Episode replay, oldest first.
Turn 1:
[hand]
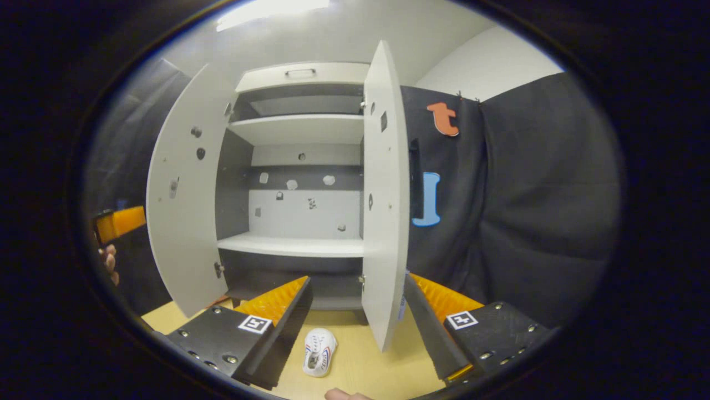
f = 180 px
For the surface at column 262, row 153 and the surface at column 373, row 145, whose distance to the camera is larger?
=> Between the surface at column 262, row 153 and the surface at column 373, row 145, the object deeper in the scene is the surface at column 262, row 153.
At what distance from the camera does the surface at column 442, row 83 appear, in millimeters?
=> The distance between the lens and the surface at column 442, row 83 is 1302 mm.
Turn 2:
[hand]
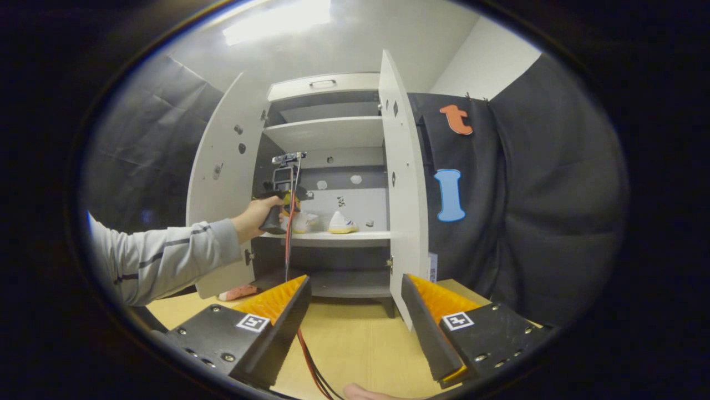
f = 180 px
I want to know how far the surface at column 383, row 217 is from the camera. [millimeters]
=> From the viewpoint of this photo, the surface at column 383, row 217 is 821 mm away.
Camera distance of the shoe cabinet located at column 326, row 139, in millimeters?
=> In camera coordinates, the shoe cabinet located at column 326, row 139 has a depth of 762 mm.
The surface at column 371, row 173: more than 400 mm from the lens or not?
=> yep
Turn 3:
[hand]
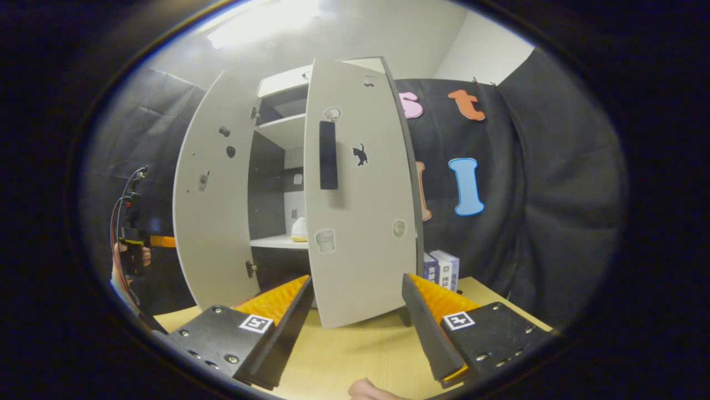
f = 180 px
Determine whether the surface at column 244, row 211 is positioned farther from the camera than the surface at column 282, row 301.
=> yep
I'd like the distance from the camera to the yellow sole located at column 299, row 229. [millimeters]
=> The yellow sole located at column 299, row 229 appears at a camera distance of 486 mm.
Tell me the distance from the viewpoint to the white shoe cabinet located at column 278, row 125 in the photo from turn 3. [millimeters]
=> Along the camera's viewing axis, the white shoe cabinet located at column 278, row 125 in the photo from turn 3 is 552 mm out.
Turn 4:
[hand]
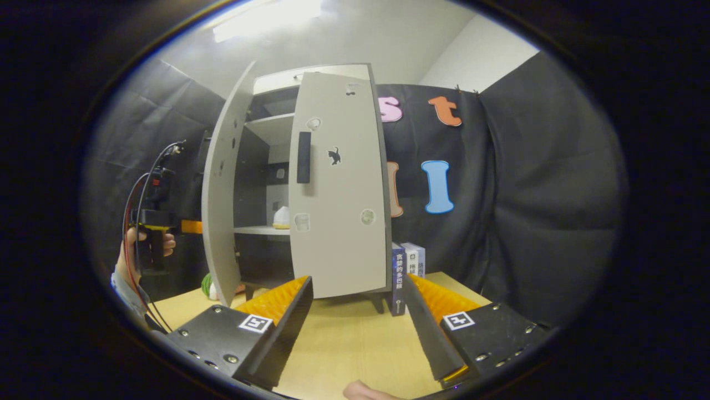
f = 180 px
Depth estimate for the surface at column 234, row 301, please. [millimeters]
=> The surface at column 234, row 301 is at a depth of 476 mm.
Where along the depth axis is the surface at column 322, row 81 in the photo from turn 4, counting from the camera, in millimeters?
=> The distance between the lens and the surface at column 322, row 81 in the photo from turn 4 is 472 mm.
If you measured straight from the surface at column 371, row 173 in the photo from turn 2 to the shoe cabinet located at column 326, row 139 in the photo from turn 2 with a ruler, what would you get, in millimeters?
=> A straight line from the surface at column 371, row 173 in the photo from turn 2 to the shoe cabinet located at column 326, row 139 in the photo from turn 2 would be 283 mm long.
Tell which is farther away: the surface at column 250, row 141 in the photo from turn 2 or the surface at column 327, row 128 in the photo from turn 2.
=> Of the pair the surface at column 250, row 141 in the photo from turn 2 and the surface at column 327, row 128 in the photo from turn 2, the one farther out is the surface at column 327, row 128 in the photo from turn 2.
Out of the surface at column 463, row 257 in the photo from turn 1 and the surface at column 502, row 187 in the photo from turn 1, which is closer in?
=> Depth-wise, of the surface at column 463, row 257 in the photo from turn 1 and the surface at column 502, row 187 in the photo from turn 1, the nearer is the surface at column 502, row 187 in the photo from turn 1.
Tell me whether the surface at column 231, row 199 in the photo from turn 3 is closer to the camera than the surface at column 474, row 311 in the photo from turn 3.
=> nope
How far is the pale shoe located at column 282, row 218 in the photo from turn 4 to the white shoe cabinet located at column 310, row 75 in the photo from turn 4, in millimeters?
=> The white shoe cabinet located at column 310, row 75 in the photo from turn 4 lies at a distance from the pale shoe located at column 282, row 218 in the photo from turn 4 of about 586 mm.
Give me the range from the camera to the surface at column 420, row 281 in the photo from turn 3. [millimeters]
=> From the lens, the surface at column 420, row 281 in the photo from turn 3 is about 127 mm away.
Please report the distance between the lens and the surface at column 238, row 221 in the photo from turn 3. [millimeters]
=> The depth of the surface at column 238, row 221 in the photo from turn 3 is 443 mm.
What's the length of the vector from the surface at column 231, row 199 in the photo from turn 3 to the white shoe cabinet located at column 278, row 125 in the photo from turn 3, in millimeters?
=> Measured point to point, the surface at column 231, row 199 in the photo from turn 3 and the white shoe cabinet located at column 278, row 125 in the photo from turn 3 are 351 mm apart.
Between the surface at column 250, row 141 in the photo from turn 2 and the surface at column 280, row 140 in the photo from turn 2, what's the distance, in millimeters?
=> As the crow flies, the surface at column 250, row 141 in the photo from turn 2 to the surface at column 280, row 140 in the photo from turn 2 is 225 mm.
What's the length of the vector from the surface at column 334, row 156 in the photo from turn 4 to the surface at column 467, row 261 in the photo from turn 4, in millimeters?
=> The actual distance between the surface at column 334, row 156 in the photo from turn 4 and the surface at column 467, row 261 in the photo from turn 4 is close to 1015 mm.
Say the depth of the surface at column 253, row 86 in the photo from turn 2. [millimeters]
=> The surface at column 253, row 86 in the photo from turn 2 lies at roughly 447 mm from the camera.
